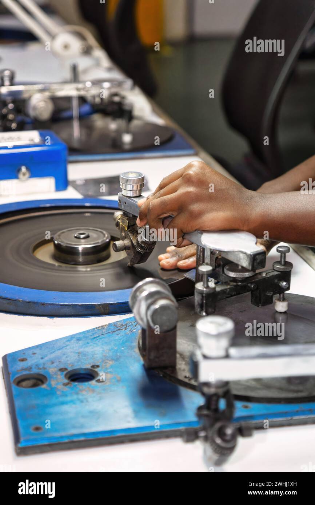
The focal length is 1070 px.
For a two-finger grasp, how wide is the silver adjustment knob near column 214, row 335? Tell me briefly. Answer: The silver adjustment knob near column 214, row 335 measures 0.1ft across.
I need the length of the black rotating disc near column 109, row 138. Use a full sentence. Answer: The longest visible dimension of the black rotating disc near column 109, row 138 is 0.8ft.
How far from the camera would you say the silver adjustment knob near column 214, row 335 is? Use a full sentence. Answer: Relative to the camera, the silver adjustment knob near column 214, row 335 sits at a depth of 3.3ft.
